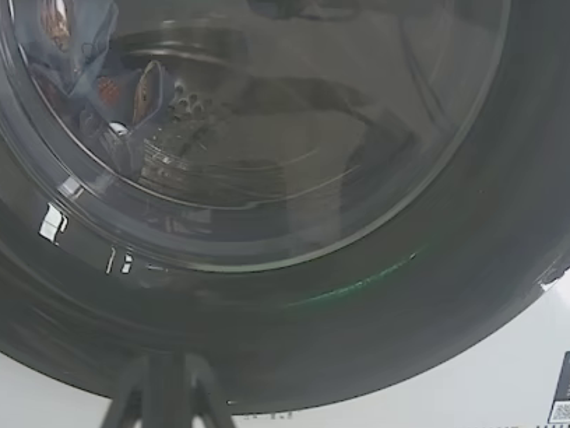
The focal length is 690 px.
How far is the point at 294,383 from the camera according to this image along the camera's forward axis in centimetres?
45.2

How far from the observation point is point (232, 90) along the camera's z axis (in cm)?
45.9

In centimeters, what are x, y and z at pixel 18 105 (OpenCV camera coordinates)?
(-16.5, -6.8, 42.0)

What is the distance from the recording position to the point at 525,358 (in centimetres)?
49.8

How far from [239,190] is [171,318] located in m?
0.097

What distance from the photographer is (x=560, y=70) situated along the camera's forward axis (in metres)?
0.393

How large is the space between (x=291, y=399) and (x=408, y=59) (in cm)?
22.6

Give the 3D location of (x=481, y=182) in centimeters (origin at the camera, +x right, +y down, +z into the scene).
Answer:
(11.4, -1.6, 42.3)

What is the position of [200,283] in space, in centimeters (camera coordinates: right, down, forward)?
(-5.4, 4.7, 44.6)

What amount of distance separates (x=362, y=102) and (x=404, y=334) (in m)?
0.147

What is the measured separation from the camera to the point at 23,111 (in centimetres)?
42.2

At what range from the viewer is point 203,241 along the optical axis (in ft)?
1.519

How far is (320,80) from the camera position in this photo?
0.443 meters

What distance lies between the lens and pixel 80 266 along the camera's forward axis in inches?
16.98

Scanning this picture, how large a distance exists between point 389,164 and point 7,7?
252mm

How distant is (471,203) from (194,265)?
175 mm

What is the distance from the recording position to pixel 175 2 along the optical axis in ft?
1.449

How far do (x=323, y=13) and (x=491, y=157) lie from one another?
13.0 centimetres
